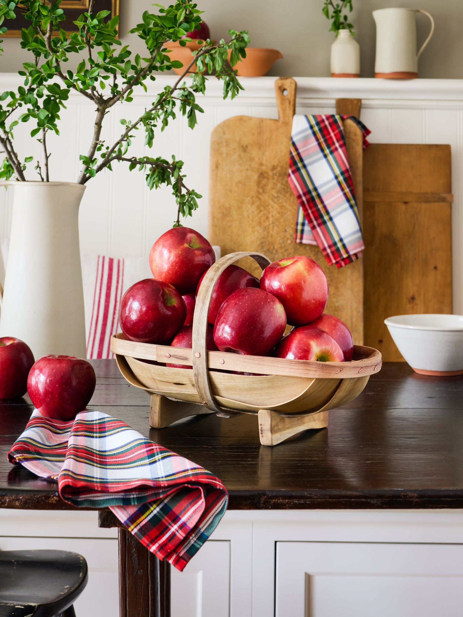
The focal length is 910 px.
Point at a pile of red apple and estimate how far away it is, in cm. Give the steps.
Location: (234, 305)
Edges: (127, 290), (348, 329)
Size in the image = √((348 - 127)² + (329 - 290)²) = 224 px
Actual size ≈ 24.8 cm
Depth = focal length · actual size / size in the image = 910 · 24.8 / 224 = 100.8 cm
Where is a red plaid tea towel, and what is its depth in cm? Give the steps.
Location: (126, 480)
Edges: (26, 428), (215, 526)
Size in the image = √((215 - 26)² + (526 - 428)²) = 213 px
Actual size ≈ 19.3 cm
Depth = focal length · actual size / size in the image = 910 · 19.3 / 213 = 82.5 cm
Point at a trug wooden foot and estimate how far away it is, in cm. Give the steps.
Location: (286, 425)
Edges: (259, 429), (327, 419)
Size in the image = √((327 - 259)² + (429 - 419)²) = 69 px
Actual size ≈ 7.4 cm
Depth = focal length · actual size / size in the image = 910 · 7.4 / 69 = 97.6 cm
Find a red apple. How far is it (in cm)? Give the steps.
Location: (249, 322)
Edges: (215, 342), (282, 305)
Size in the image = √((282 - 215)² + (342 - 305)²) = 77 px
Actual size ≈ 8.1 cm
Depth = focal length · actual size / size in the image = 910 · 8.1 / 77 = 95.7 cm
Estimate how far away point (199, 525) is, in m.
0.806
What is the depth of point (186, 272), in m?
1.059
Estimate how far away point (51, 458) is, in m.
0.884
